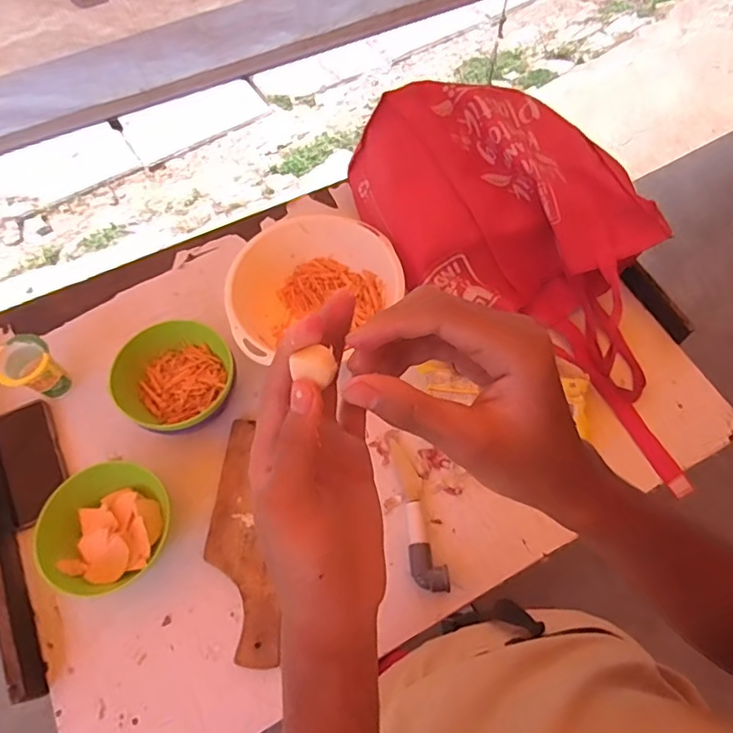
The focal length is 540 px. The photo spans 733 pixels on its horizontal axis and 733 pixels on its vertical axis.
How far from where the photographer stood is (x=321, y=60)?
2.48 meters

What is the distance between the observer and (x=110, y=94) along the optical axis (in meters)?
1.08

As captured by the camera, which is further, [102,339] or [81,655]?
[102,339]

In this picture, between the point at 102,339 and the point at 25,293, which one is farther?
the point at 25,293

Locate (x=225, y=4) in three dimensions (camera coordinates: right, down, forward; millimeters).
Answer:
(-274, -708, 1061)

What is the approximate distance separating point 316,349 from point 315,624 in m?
0.13

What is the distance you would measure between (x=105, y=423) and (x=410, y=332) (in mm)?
697

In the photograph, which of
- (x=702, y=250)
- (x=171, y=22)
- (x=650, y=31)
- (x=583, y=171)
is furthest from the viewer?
(x=650, y=31)

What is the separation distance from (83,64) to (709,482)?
176.3cm

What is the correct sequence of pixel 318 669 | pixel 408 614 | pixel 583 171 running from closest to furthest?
pixel 318 669 → pixel 408 614 → pixel 583 171

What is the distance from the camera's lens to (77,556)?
684mm

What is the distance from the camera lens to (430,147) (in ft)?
2.50

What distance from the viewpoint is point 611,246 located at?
74.0 cm

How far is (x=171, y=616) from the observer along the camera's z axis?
2.277 ft

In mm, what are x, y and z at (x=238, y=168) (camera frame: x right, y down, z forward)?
(-522, -819, 2256)

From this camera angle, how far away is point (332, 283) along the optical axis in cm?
86.4

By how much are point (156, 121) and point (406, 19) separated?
1584 mm

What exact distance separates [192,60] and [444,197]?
0.68m

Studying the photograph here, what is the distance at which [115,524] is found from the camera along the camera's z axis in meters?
0.70

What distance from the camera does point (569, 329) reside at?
81.0 cm

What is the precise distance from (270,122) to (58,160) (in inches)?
35.36

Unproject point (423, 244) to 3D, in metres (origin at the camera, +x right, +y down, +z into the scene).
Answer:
(0.087, -0.183, 0.803)

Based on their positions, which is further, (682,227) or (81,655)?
(682,227)
